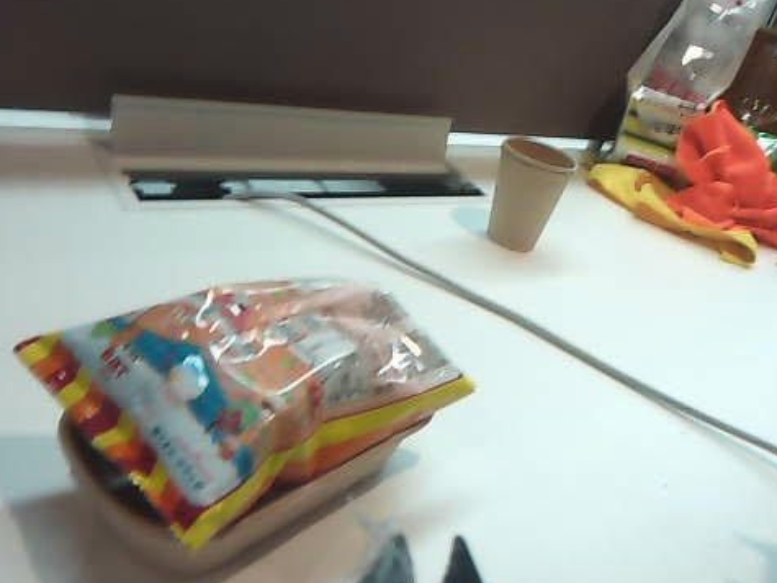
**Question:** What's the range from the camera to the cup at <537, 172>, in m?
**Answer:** Approx. 0.709 meters

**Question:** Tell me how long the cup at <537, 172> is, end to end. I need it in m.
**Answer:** Approx. 0.111 meters

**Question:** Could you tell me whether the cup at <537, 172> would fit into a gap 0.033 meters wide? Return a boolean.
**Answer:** False

